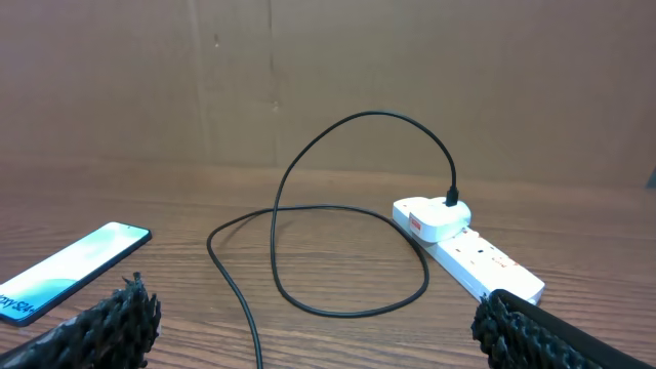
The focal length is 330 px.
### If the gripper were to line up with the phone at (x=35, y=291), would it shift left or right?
left

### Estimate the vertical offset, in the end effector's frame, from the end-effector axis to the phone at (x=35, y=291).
down: 0.169 m

